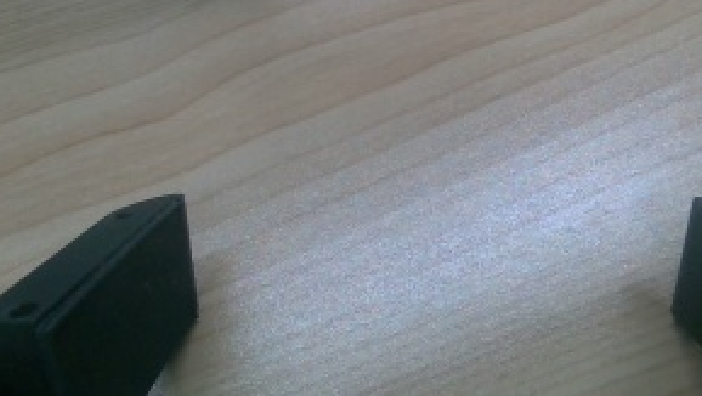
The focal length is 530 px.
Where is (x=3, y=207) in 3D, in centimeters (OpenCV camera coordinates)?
(-7.2, 0.2, 11.5)

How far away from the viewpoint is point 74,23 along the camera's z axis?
0.14m

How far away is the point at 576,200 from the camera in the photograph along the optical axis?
108 mm

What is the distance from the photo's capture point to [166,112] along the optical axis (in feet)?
0.40

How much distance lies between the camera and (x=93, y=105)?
125 millimetres

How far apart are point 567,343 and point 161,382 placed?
0.244 ft

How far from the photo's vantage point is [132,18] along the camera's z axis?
136mm

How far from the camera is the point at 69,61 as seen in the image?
13.1 centimetres

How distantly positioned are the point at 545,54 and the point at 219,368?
100 mm

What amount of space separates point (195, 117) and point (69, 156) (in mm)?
28

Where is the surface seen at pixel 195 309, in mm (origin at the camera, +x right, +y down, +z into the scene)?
(-29, 21, 101)

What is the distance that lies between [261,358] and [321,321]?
0.01 m

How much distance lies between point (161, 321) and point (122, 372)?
10 mm

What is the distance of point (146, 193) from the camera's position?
114mm

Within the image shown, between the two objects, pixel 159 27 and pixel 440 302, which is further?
pixel 159 27

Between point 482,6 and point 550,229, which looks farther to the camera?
point 482,6

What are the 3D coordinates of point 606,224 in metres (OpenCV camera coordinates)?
(0.053, 0.006, 0.105)

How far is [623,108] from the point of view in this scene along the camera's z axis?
0.383 feet

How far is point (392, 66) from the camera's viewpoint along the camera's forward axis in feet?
0.41

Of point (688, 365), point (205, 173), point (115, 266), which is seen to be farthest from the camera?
point (205, 173)

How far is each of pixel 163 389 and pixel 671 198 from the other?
0.352ft

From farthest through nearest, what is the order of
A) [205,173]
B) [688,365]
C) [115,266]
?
[205,173]
[688,365]
[115,266]
